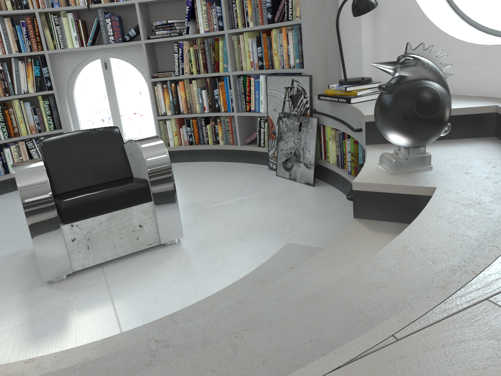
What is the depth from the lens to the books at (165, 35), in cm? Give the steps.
Edges: (147, 37), (183, 33)
True size parallel to the image plane ≈ 37.4 cm
Size in pixels = √((183 − 147)² + (37 − 33)²) = 36 px
Focal length ≈ 430 px
Depth = focal length × true size / size in pixels = 430 × 37.4 / 36 = 446.7 cm
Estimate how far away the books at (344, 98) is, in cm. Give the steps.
Edges: (318, 99), (377, 97)
True size parallel to the image plane ≈ 42.6 cm
Size in pixels = √((377 − 318)² + (99 − 97)²) = 59 px
Depth = focal length × true size / size in pixels = 430 × 42.6 / 59 = 310.5 cm
